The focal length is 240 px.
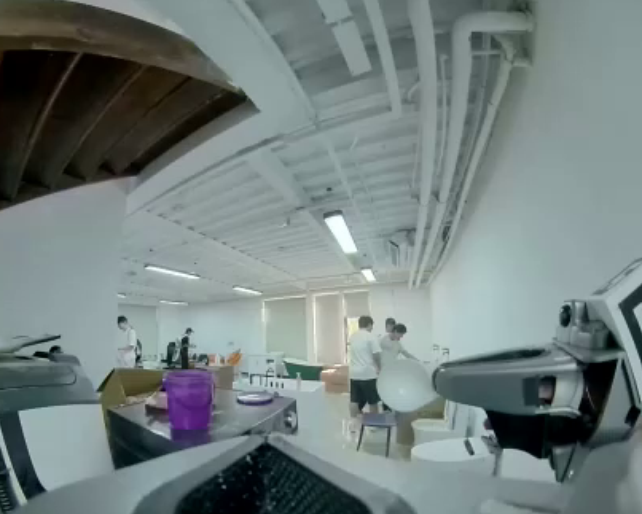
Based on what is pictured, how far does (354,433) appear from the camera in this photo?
8.832 feet

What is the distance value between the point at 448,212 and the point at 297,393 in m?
2.869

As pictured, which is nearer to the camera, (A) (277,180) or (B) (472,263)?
(A) (277,180)

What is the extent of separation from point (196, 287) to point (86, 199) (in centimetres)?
332.9

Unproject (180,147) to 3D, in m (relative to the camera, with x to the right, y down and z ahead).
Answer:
(-0.935, -0.834, 1.519)

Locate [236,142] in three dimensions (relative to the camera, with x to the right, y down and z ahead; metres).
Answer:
(-0.508, -0.767, 1.493)

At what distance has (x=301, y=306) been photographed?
475.0 centimetres

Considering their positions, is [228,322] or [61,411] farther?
[228,322]

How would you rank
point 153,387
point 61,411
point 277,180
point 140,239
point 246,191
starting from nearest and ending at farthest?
point 61,411
point 153,387
point 277,180
point 246,191
point 140,239

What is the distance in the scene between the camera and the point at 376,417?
235.4 centimetres

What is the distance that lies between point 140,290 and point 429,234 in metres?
4.748

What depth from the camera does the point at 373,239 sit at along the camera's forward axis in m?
3.781

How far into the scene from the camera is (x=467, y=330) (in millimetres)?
2659

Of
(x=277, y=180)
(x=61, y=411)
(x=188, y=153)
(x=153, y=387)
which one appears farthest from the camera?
(x=277, y=180)

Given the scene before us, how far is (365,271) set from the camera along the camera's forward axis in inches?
180.08

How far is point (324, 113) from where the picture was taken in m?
1.484

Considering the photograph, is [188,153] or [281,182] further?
[281,182]

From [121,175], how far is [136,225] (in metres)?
1.335

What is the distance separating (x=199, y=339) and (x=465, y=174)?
16.643 ft

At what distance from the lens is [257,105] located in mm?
1248

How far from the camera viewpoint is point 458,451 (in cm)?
139.6

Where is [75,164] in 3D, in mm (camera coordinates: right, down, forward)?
(-1471, -709, 1054)

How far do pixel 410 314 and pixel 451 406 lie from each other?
2835mm
